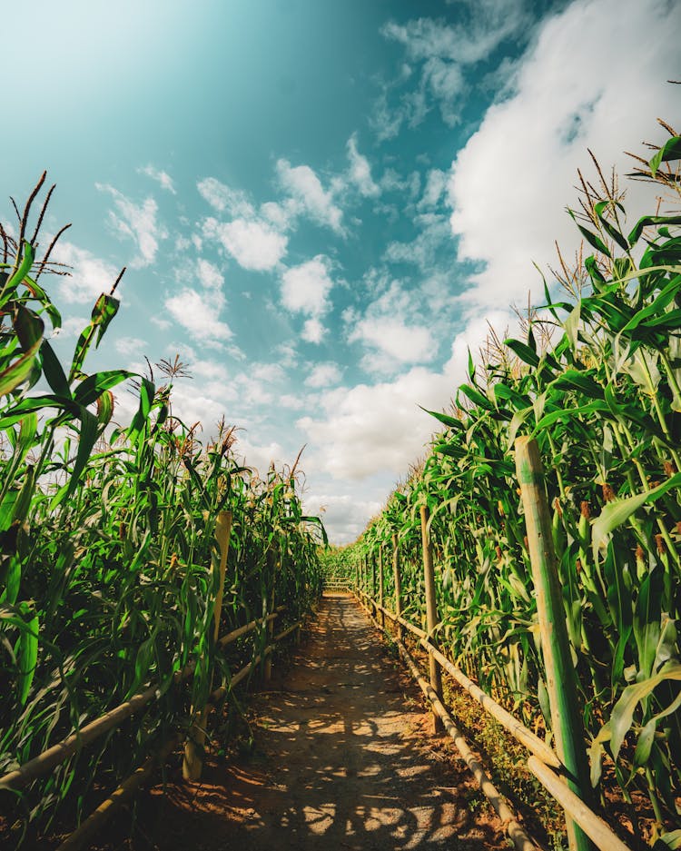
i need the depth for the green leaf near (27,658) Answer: Somewhere near 1.53 m.
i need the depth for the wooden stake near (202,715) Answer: Somewhere near 2.64 m.
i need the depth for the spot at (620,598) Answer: Somewhere near 1.63 m.
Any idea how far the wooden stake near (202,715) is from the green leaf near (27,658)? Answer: Around 1.43 m.
